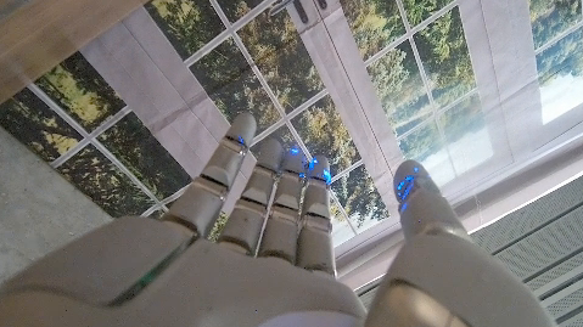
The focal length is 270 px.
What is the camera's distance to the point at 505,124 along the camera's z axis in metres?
0.693

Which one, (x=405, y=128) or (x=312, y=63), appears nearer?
(x=312, y=63)

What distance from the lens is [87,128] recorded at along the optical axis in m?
0.652

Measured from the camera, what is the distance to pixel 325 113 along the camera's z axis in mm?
664

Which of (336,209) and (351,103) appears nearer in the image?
(351,103)

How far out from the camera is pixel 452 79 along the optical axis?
2.126 feet

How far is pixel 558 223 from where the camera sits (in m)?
1.216

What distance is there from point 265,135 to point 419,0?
43.0cm

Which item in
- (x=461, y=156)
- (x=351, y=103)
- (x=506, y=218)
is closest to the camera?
(x=351, y=103)

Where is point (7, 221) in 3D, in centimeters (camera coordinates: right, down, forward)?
(-50.2, 10.1, 54.0)

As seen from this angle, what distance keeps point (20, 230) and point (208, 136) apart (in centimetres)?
36.7

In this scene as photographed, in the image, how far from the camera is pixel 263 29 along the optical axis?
596 millimetres

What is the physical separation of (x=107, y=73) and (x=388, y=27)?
1.925 ft

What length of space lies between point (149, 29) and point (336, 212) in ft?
1.865

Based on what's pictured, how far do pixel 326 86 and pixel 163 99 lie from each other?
0.354 m

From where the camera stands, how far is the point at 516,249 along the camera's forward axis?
1.236 meters

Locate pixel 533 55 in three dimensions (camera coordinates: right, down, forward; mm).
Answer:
(593, -245, 634)

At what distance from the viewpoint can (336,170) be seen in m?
0.718

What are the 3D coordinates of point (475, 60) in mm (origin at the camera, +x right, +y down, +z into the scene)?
(441, -227, 634)

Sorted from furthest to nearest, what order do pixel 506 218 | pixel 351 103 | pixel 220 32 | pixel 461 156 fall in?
pixel 506 218 → pixel 461 156 → pixel 351 103 → pixel 220 32

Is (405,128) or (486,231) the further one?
(486,231)

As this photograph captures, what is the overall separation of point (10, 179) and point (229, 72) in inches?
18.07

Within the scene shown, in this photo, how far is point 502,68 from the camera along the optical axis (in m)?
0.642
